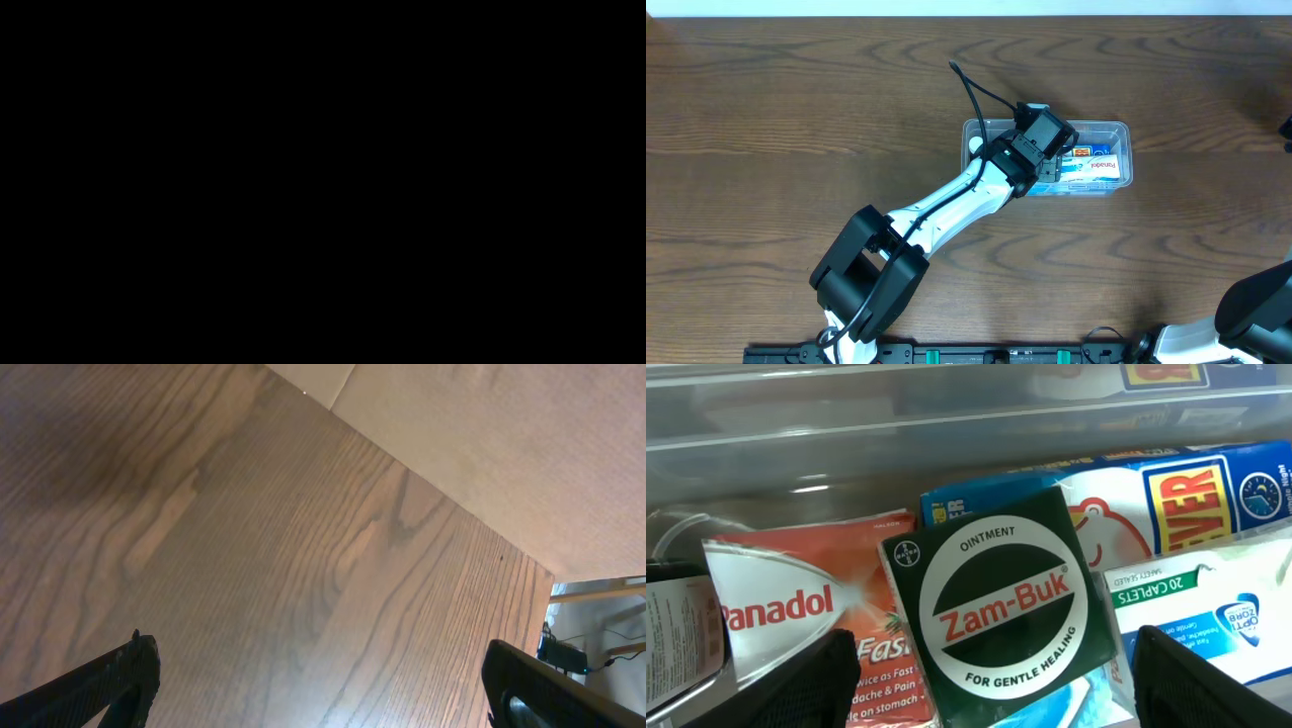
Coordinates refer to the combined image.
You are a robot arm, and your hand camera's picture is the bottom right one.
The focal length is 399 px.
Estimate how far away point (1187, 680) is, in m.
0.070
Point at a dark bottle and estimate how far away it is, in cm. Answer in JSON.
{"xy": [652, 644], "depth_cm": 11.1}
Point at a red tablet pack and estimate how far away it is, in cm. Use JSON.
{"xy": [800, 610], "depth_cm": 12.9}
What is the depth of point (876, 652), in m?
0.134
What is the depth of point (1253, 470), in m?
0.174
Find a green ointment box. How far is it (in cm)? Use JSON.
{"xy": [1001, 607], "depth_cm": 12.3}
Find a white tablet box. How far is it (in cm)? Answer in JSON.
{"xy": [1276, 595], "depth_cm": 13.6}
